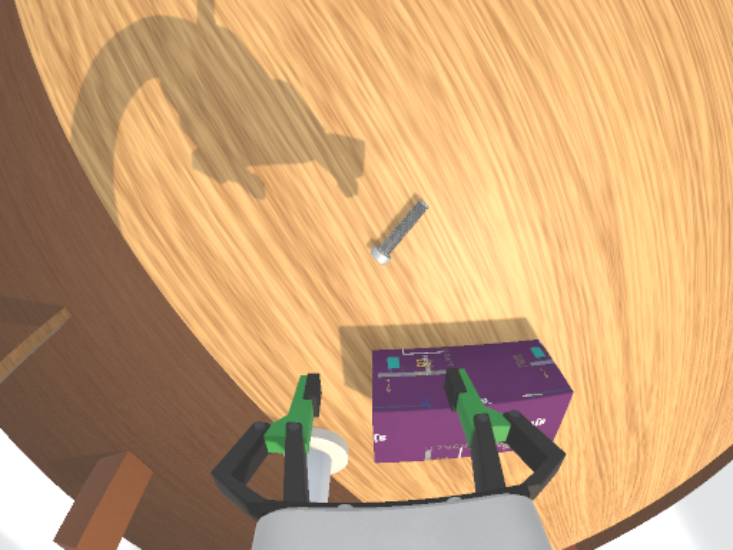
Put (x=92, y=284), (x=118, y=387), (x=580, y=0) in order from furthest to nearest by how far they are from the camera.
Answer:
1. (x=118, y=387)
2. (x=92, y=284)
3. (x=580, y=0)

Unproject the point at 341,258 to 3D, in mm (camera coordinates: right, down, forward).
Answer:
(-24, -16, 330)

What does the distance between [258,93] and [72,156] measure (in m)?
1.34

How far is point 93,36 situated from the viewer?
22.8 cm

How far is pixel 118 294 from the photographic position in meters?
1.24

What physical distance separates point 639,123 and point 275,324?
1.462ft

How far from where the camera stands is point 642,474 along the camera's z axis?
0.53 metres

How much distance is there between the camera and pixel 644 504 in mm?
615

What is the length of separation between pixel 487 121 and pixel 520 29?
0.10 meters

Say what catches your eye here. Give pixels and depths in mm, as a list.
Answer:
- bolt (398, 234): 304 mm
- box (424, 407): 288 mm

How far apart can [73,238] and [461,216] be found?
62.45 inches

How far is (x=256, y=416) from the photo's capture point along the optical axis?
1.49 metres

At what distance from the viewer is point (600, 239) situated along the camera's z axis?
31.6cm

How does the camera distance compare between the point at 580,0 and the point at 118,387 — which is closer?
the point at 580,0

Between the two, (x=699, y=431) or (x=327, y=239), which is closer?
(x=327, y=239)

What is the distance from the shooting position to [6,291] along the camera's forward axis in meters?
1.26

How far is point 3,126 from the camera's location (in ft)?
2.95

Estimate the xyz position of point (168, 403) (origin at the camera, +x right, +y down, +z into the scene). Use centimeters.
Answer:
(-100.0, 64.6, 148.8)
